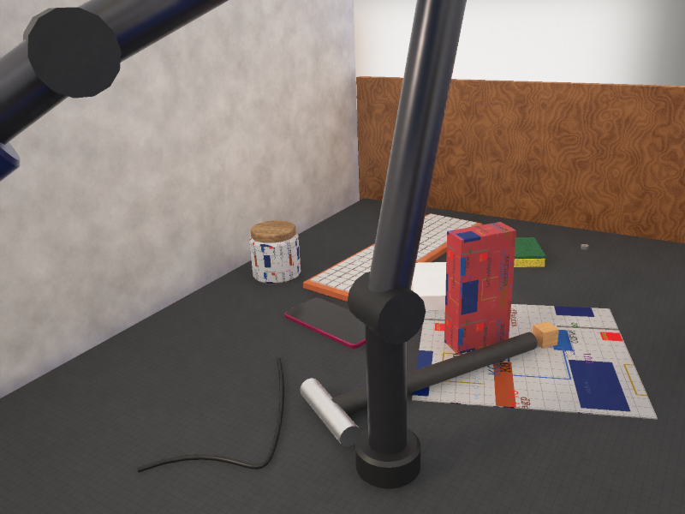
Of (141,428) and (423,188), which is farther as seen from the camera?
(141,428)

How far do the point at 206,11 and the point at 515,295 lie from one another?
760mm

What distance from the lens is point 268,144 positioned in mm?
1252

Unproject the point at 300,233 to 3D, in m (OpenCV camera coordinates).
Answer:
(-0.092, -0.051, 1.357)

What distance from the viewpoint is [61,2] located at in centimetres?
82.9

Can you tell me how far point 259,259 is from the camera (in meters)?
1.102

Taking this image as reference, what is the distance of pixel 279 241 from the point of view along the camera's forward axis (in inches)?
42.80

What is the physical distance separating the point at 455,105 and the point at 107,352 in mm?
879

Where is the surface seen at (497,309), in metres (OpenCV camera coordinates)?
(0.217, 0.073, 0.872)

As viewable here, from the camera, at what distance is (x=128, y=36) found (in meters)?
0.397

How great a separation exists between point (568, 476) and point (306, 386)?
1.032 feet

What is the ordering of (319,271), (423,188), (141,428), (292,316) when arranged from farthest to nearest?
(319,271)
(292,316)
(141,428)
(423,188)

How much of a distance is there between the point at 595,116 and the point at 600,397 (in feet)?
2.167

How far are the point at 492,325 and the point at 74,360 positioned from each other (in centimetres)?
60.4

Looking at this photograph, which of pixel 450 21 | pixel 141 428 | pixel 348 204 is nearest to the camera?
pixel 450 21

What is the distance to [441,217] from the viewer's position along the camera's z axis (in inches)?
53.84

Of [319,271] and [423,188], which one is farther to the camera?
[319,271]

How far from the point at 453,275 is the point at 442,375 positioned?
0.137 m

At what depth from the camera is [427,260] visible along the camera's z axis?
116.7cm

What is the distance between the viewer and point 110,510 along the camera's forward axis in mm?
633

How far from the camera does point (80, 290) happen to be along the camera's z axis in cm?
93.2

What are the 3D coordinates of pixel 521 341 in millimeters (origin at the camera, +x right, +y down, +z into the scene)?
(245, 116, 856)
